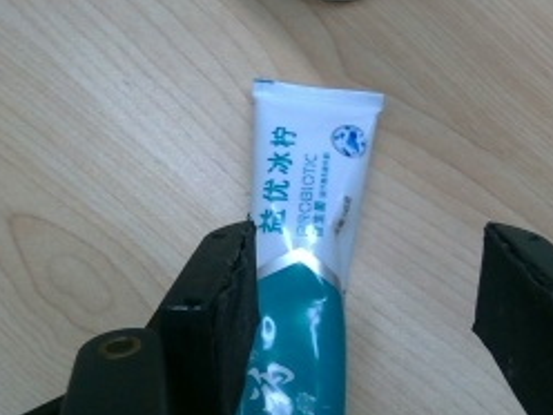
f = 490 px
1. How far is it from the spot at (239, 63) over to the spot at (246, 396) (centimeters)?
12.0
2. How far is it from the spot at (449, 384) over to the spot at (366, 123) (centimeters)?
9.4
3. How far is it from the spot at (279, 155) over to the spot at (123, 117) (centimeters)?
6.0
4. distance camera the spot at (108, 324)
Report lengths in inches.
6.3
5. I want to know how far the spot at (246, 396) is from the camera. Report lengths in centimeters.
13.6
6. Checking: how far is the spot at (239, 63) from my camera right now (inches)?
7.4
